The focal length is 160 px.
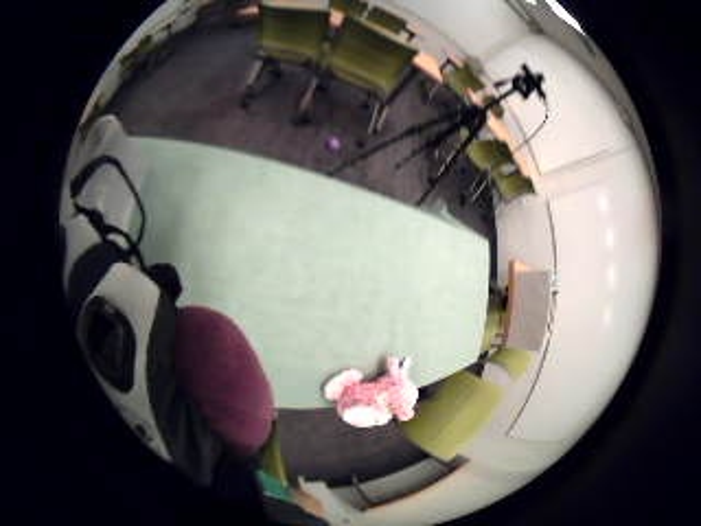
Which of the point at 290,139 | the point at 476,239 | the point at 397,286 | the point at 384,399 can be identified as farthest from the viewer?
the point at 290,139

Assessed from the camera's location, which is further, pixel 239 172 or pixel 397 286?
pixel 397 286

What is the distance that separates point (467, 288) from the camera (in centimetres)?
43.5

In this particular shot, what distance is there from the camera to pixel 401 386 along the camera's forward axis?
0.768 feet

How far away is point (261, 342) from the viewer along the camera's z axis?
0.720ft

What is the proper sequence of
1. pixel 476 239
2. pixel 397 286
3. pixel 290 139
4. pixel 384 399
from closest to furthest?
pixel 384 399 < pixel 397 286 < pixel 476 239 < pixel 290 139

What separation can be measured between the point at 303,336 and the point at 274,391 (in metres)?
0.125

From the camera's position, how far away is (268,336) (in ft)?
0.738

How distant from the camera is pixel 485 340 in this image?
3.367 feet

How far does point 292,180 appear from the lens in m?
0.259

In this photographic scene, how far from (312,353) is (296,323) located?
6.3cm

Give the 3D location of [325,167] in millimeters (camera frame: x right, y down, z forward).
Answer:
(-202, -567, 1009)

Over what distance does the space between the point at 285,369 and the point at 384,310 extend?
0.210 m

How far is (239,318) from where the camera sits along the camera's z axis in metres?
0.211

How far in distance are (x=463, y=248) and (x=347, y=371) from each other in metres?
0.438

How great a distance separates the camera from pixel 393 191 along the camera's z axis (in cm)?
122.0

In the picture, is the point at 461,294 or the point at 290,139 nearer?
the point at 461,294

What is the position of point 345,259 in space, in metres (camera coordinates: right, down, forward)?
(-0.019, 0.011, 0.285)

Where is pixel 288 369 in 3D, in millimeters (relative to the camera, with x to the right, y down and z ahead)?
(-115, 197, 230)

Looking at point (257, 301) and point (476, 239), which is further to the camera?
point (476, 239)

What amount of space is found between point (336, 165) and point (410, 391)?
3.923 feet

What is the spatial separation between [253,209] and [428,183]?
1.526 metres

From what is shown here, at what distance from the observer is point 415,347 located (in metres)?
0.338
